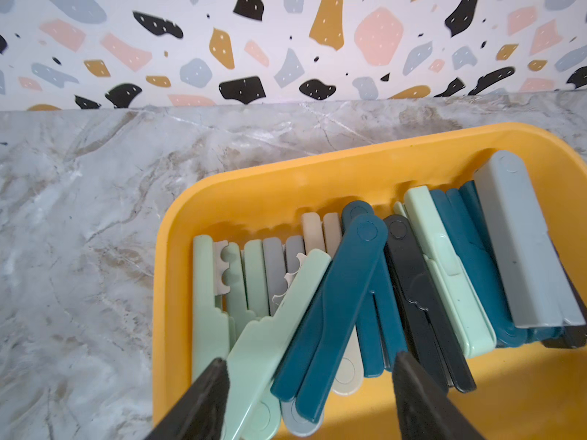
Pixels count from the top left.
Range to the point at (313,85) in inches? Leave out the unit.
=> 13.2
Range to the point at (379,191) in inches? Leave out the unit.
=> 9.6
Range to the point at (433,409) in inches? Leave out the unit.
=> 2.4
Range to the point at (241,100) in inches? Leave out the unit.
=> 13.7
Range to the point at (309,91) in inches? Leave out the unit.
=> 13.5
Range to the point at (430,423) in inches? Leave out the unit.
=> 2.5
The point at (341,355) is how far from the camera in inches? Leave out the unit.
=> 6.3
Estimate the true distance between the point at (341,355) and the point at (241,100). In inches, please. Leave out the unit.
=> 12.6
